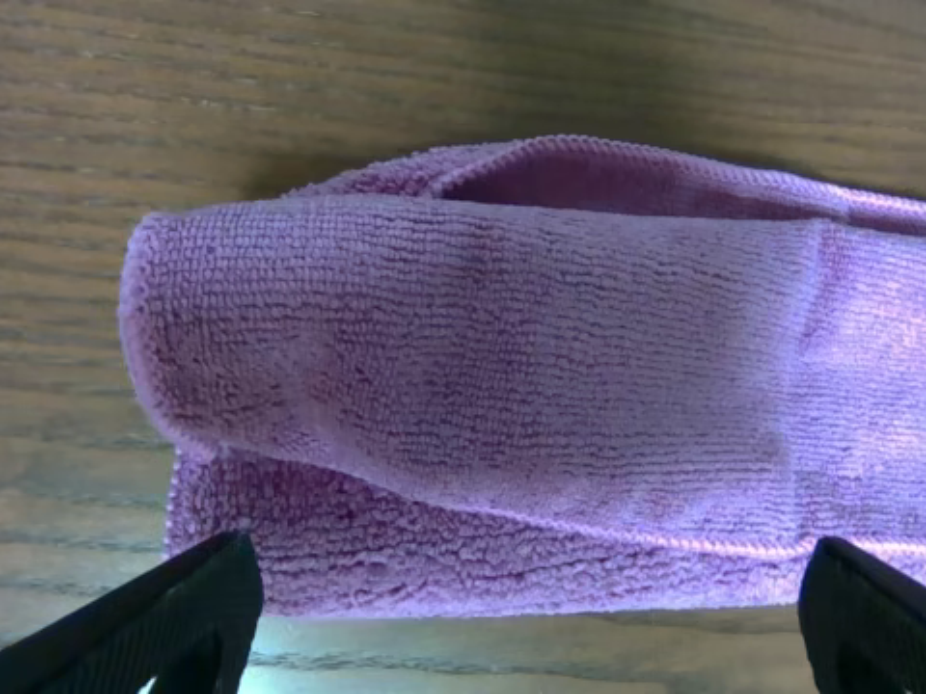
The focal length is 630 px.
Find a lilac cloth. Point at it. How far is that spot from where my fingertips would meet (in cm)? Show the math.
Where the fingertips would meet: at (519, 570), depth ≈ 9.5 cm
Lilac cloth: at (548, 369), depth ≈ 13.1 cm
Forward = object depth − fingertip depth = 13.1 − 9.5 = 3.6 cm
Right of the fingertips ≈ 0.6 cm
Down from the fingertips ≈ -3.0 cm
Total distance = √(forward² + right² + down²) = √(3.6² + 0.6² + (-3.0)²) = 4.7 cm
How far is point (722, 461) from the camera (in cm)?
14.4
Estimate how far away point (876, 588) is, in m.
0.076
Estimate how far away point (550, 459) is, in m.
0.130
